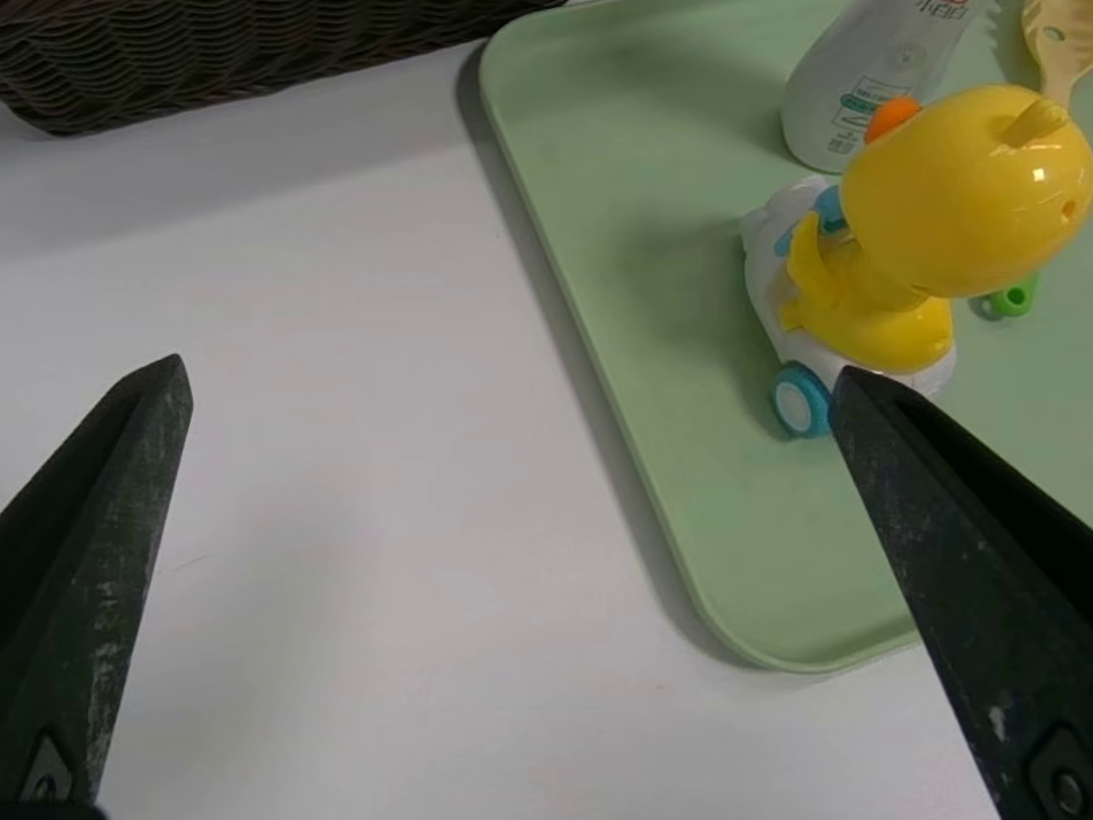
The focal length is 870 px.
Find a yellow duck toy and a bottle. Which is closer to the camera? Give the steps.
Yellow duck toy: pixel (969, 184), depth: about 20.3 cm
Bottle: pixel (879, 52), depth: about 28.2 cm
Comparison: 20.3 < 28.2
Closer to the camera: yellow duck toy
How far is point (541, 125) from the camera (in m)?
0.342
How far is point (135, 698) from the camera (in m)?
0.259
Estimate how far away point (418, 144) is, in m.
0.340
